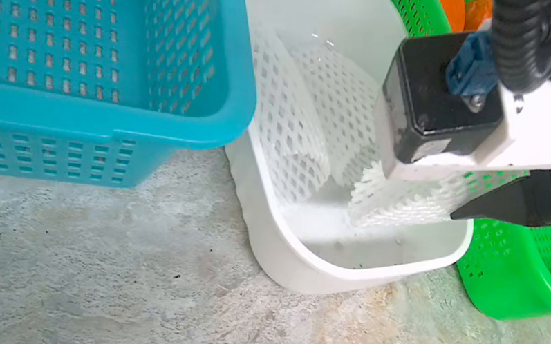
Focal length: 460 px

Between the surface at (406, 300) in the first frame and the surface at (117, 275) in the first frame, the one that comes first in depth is the surface at (117, 275) in the first frame.
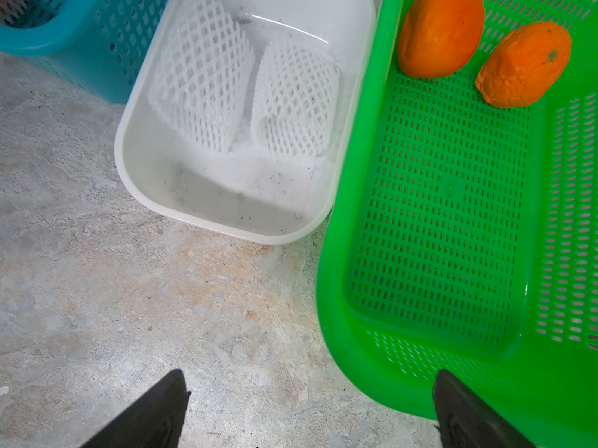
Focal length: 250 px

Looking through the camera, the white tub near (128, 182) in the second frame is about 7.2 inches away.
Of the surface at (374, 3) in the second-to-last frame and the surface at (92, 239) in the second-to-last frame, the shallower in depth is the surface at (92, 239) in the second-to-last frame.
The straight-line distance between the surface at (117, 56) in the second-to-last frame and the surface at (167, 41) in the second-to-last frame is 1.9 inches.
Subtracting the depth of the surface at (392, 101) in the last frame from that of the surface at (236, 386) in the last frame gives -2.4 inches.
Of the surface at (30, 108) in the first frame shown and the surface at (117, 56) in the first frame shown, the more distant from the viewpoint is the surface at (117, 56) in the first frame shown.
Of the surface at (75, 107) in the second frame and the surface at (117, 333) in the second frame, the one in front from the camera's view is the surface at (117, 333) in the second frame.
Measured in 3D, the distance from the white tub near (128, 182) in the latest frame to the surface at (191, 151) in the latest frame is 3.4 inches.
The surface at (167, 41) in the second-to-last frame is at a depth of 12.3 inches.
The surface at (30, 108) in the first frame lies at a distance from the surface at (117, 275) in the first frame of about 4.3 inches.
